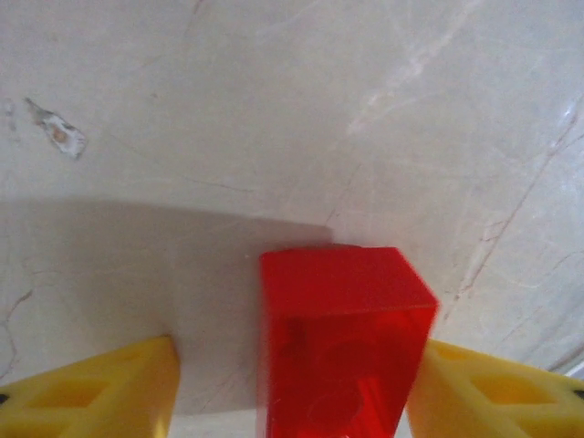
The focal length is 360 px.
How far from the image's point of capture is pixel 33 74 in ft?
0.190

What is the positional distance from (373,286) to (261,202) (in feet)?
0.093

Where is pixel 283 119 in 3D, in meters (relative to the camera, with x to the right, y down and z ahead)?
(-0.001, -0.019, 0.068)

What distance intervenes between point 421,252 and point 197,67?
6.6 centimetres

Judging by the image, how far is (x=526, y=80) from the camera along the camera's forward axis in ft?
0.238

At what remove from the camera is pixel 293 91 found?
66 millimetres

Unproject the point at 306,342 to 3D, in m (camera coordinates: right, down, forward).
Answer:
(0.004, 0.022, 0.065)

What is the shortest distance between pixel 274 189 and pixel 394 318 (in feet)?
0.113

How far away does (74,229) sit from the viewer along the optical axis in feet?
0.236

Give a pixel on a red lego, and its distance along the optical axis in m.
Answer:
(342,338), 0.066 m

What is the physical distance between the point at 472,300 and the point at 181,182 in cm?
8.6

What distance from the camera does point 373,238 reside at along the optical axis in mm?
85

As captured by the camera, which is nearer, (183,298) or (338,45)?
(338,45)

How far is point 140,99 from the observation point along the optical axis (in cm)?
6.2

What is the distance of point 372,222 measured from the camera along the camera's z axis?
0.272 feet

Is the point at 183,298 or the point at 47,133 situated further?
the point at 183,298

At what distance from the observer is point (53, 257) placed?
0.074 metres
